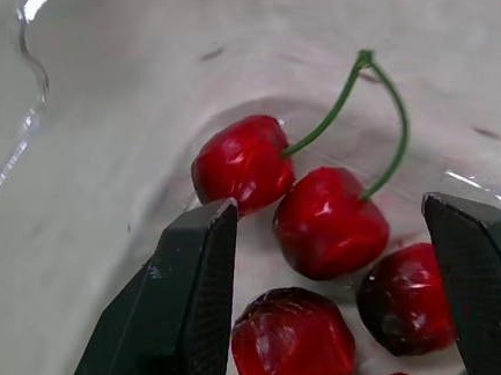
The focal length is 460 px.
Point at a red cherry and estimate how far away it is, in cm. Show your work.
Position in the image: (293, 338)
Edges: (238, 368), (342, 318)
Size in pixels = √((342 − 238)² + (368 − 318)²) = 115 px
Real size ≈ 3.1 cm
Depth = focal length × real size ÷ size in pixels = 460 × 3.1 ÷ 115 = 12.4 cm
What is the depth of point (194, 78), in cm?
15.6
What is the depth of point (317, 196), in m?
0.122
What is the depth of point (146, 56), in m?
0.157
